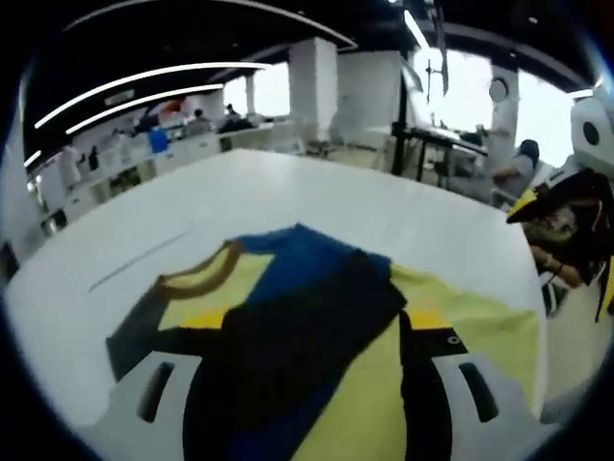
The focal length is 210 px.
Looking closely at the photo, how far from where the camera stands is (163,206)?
1.379ft

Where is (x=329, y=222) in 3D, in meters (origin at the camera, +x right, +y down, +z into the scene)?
(0.036, -0.013, 0.329)

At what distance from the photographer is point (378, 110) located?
3.728m

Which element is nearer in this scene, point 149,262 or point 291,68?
point 149,262

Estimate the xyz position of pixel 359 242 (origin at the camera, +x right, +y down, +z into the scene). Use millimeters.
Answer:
(73, 17, 281)

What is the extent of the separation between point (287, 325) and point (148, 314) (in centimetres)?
16.4

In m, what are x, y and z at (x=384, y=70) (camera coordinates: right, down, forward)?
(1.631, -3.424, 3.170)

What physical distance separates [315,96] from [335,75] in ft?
2.591

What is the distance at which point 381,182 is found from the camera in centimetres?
48.5

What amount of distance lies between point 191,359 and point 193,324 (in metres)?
0.030

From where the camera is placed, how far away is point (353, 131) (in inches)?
169.18

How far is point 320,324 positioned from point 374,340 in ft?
0.166

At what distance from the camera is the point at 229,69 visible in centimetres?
442.8

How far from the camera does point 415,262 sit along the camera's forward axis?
0.773 ft

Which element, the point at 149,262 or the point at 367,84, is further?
the point at 367,84

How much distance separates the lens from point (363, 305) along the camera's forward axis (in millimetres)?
183

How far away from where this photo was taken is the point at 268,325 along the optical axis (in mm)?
169

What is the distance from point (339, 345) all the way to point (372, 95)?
4.818 m

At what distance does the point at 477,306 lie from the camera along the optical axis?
16.0 centimetres

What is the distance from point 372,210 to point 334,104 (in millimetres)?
4369

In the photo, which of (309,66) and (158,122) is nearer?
(309,66)

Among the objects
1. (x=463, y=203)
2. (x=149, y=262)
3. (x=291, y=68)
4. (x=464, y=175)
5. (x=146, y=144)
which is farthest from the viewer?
(x=291, y=68)

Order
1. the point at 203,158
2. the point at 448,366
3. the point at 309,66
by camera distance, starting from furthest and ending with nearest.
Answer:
the point at 309,66 → the point at 203,158 → the point at 448,366
